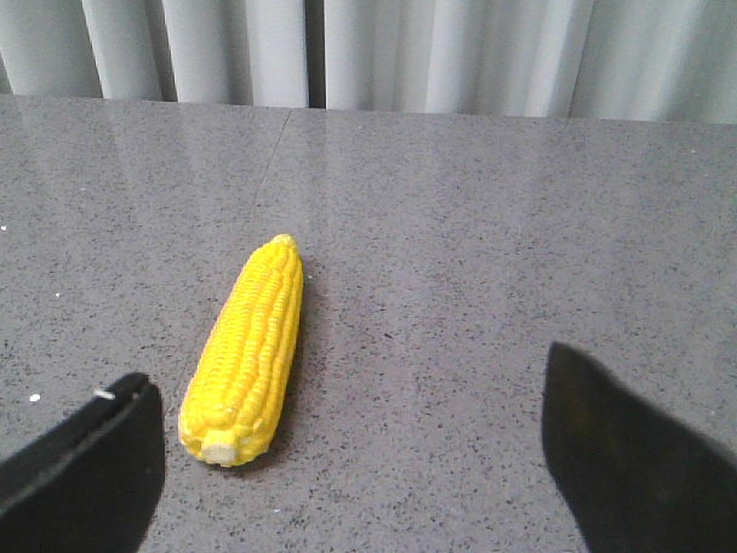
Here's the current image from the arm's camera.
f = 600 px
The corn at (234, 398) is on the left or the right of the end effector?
left
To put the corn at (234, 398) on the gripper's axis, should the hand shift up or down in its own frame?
down
